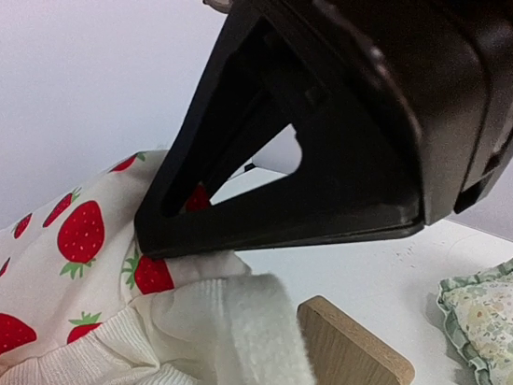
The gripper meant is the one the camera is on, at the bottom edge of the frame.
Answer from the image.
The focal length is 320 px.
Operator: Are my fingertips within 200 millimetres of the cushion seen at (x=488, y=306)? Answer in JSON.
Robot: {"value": false}
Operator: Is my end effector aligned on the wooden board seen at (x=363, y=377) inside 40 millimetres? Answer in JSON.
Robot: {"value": false}
